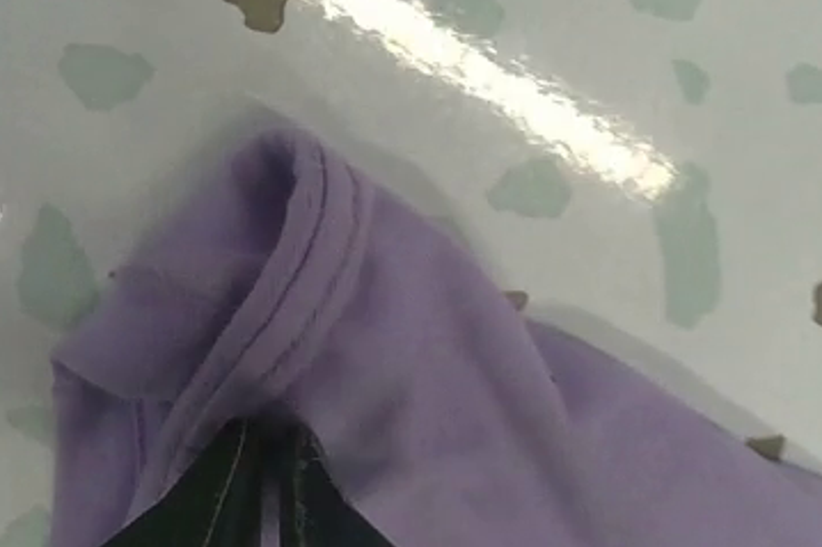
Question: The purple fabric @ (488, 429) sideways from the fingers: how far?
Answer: right 4 centimeters

